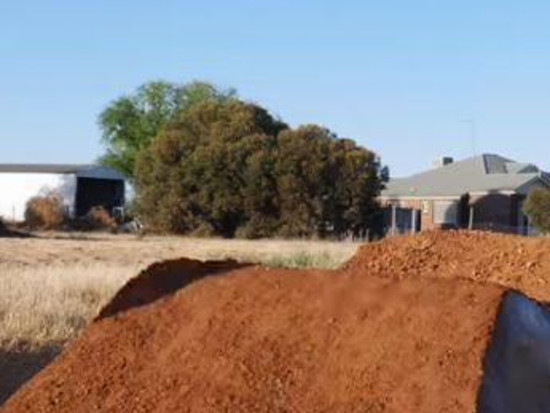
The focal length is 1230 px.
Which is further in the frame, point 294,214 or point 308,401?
point 294,214

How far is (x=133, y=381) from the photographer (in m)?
5.84

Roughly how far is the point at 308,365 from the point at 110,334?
1213 mm

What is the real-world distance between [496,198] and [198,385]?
47.8 metres

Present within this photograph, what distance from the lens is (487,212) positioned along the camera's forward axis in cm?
5260

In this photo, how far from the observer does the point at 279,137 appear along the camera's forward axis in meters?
44.4

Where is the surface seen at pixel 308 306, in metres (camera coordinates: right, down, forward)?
(0.16, 0.48, 5.94)

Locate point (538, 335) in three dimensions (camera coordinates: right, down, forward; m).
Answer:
(1.20, 0.59, 5.60)

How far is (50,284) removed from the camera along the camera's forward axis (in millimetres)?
12723

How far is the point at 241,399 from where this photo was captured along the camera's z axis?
18.0 ft

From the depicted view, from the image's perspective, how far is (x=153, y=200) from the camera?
4600 cm

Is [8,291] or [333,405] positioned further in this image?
[8,291]

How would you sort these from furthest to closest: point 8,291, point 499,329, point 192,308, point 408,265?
point 8,291, point 408,265, point 192,308, point 499,329

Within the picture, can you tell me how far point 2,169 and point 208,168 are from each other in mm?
20543

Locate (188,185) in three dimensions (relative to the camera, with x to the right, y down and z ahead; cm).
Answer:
(-314, -76, 4515)

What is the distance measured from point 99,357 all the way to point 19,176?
53.5 meters

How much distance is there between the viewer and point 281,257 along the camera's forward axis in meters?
21.5

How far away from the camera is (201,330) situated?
6.03 m

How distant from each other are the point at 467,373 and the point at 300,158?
126ft

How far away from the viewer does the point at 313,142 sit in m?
43.5

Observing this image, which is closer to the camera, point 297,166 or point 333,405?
point 333,405

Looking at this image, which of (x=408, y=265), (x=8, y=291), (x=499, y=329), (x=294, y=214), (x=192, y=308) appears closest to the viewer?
(x=499, y=329)

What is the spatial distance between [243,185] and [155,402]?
38.7 meters
